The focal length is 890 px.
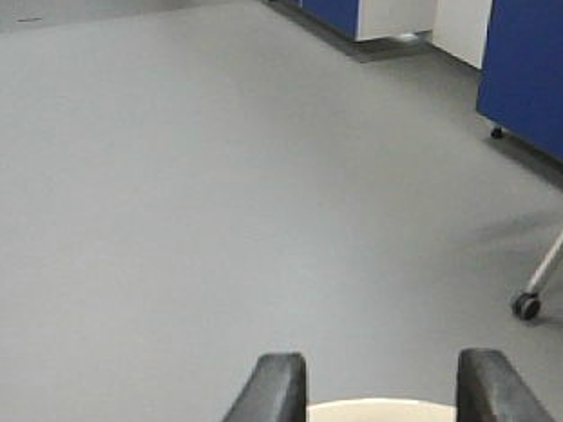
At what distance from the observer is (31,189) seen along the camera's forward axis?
2.272 metres

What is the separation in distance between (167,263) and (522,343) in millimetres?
781

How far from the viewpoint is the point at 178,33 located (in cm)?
334.9

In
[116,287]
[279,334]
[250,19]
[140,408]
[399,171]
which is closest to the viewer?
[140,408]

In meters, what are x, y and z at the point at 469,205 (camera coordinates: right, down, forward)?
(0.482, -0.014, 2.264)

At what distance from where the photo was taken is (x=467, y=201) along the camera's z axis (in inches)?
89.89

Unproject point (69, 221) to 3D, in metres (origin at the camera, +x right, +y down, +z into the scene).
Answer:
(-0.487, 0.024, 2.139)

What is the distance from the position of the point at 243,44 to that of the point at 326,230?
52.75 inches

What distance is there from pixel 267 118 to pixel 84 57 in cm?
77.0

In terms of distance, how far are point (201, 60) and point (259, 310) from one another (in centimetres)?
147.1

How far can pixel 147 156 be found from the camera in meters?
2.451

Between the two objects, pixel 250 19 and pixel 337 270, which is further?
pixel 250 19

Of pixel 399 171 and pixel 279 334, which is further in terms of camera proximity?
pixel 399 171

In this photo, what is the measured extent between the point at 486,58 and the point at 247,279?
102.6 centimetres

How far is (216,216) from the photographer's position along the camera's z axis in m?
2.182

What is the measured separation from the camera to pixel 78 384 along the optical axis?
5.400 ft

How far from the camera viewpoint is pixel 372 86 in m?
2.977

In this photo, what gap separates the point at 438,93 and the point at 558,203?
2.549 ft

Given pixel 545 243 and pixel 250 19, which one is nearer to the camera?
pixel 545 243

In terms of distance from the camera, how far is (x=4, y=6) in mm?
3539

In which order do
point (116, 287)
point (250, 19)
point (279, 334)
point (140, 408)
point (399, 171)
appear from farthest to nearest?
point (250, 19), point (399, 171), point (116, 287), point (279, 334), point (140, 408)

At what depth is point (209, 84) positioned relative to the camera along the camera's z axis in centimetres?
293.3

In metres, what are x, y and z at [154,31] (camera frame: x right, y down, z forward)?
(-0.464, -0.663, 3.358)
